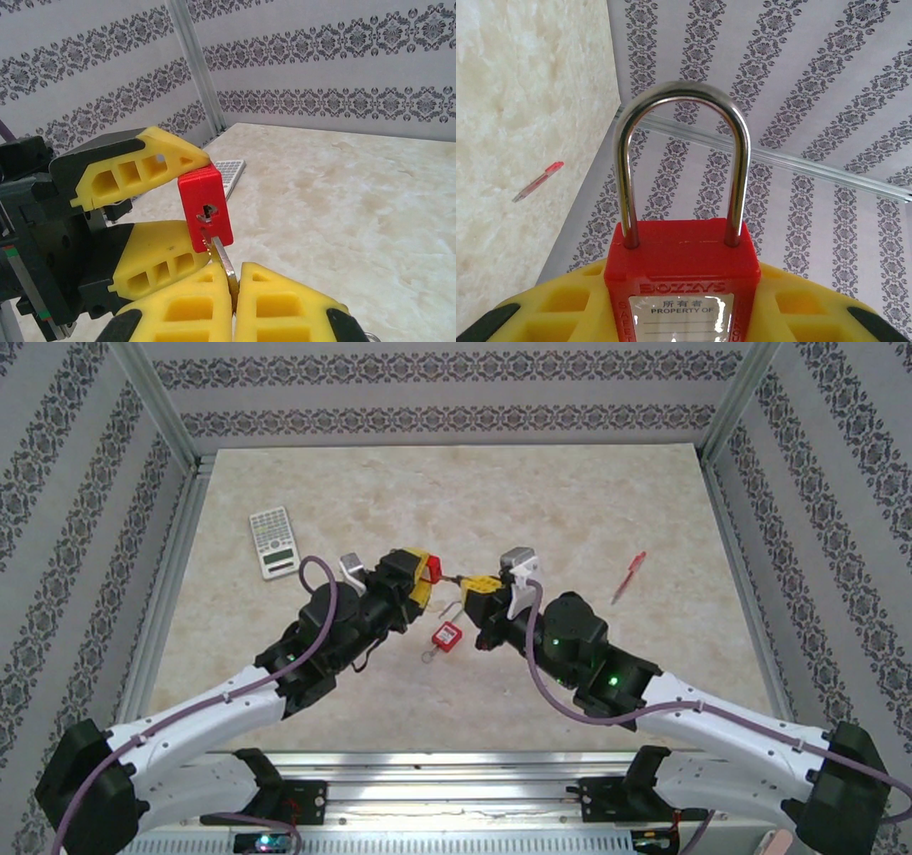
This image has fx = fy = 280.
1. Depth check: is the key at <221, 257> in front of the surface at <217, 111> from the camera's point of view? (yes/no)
Yes.
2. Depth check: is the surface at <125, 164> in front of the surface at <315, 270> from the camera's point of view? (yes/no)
Yes.
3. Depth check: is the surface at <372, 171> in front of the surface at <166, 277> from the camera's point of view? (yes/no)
No.
